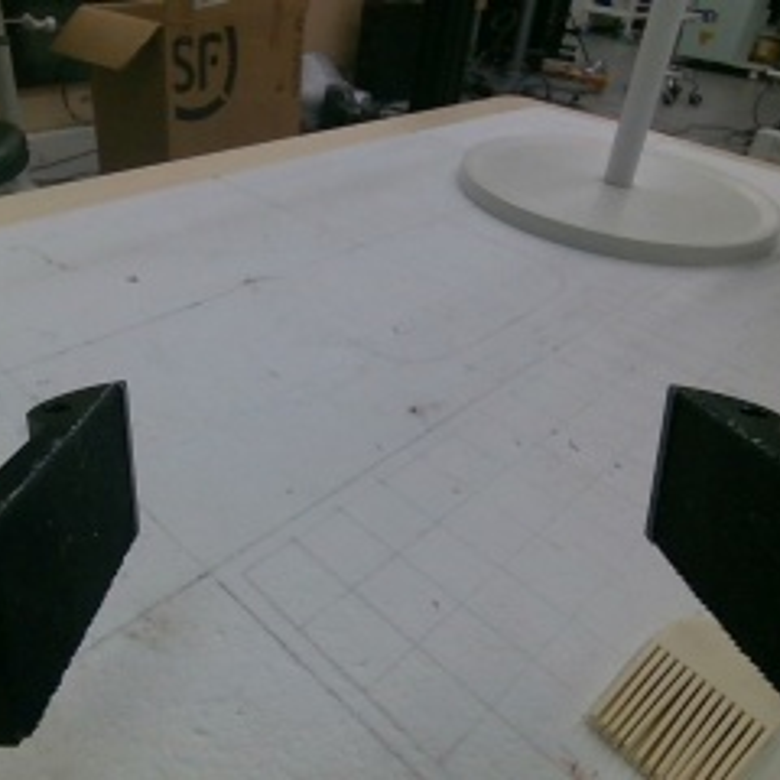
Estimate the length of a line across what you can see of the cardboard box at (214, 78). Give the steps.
Real size ≈ 54.4 cm
Edge pixels: (93, 90), (297, 71)
Apparent size = √((297 − 93)² + (90 − 71)²) = 205 px
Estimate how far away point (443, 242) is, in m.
0.398
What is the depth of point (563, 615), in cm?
19.6
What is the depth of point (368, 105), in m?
2.482
